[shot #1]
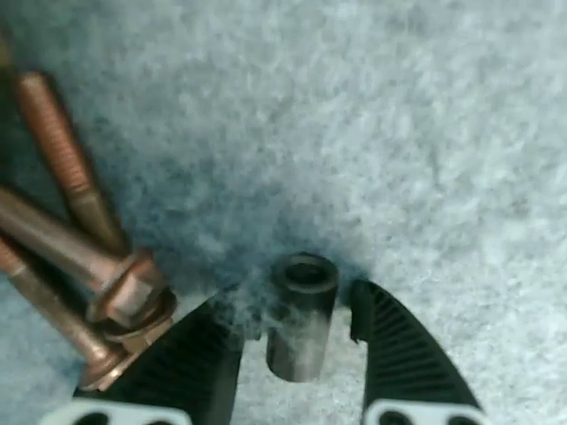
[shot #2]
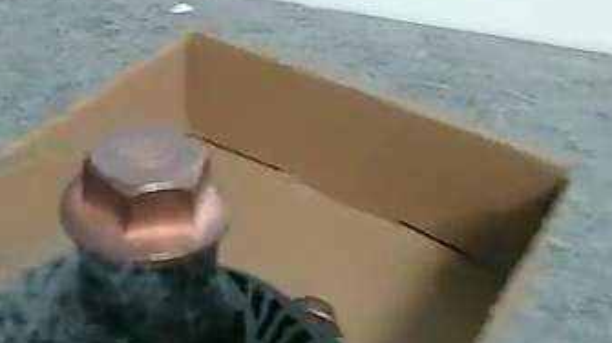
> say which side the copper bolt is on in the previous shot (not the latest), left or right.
left
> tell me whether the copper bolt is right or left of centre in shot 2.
left
